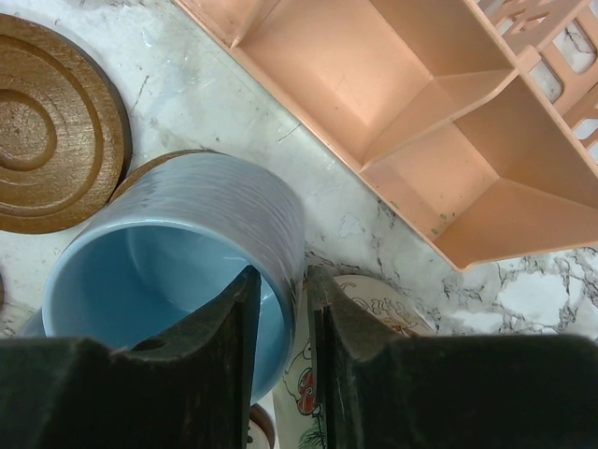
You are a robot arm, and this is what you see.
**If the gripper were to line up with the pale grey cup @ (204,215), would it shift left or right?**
left

